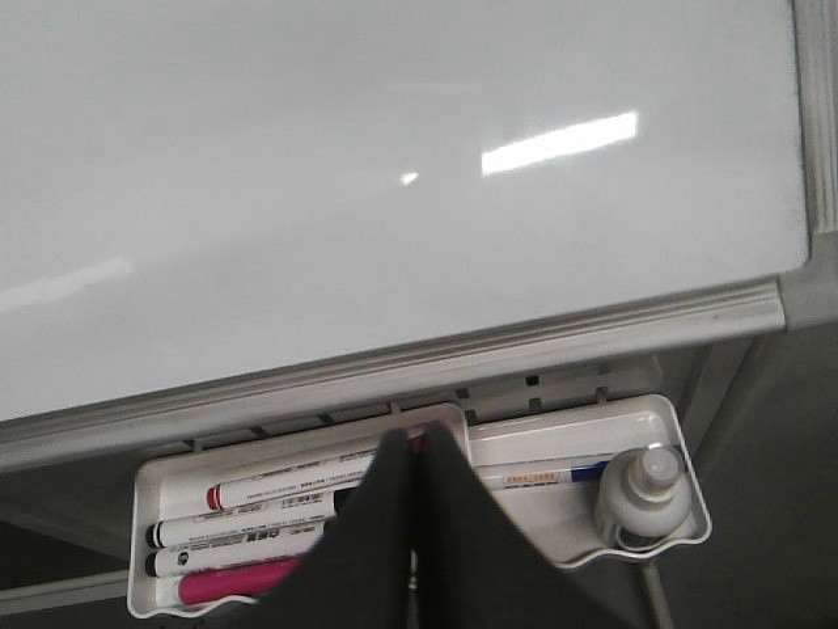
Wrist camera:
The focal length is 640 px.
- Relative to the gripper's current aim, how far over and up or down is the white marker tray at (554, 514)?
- 7.6 centimetres to the right / 17.0 centimetres down.
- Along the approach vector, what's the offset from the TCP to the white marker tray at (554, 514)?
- Approximately 19.9 centimetres.
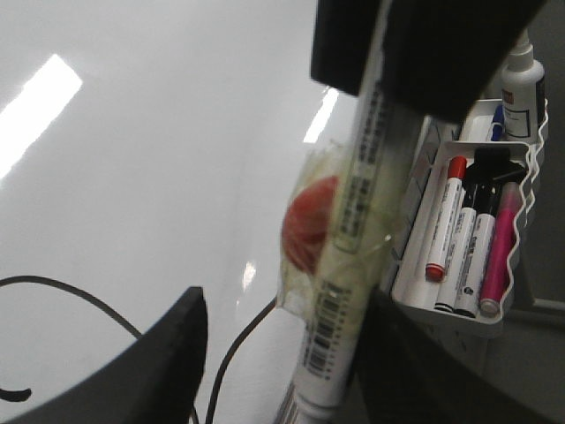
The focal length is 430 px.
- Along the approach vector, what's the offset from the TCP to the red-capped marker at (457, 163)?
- Approximately 33.6 centimetres.
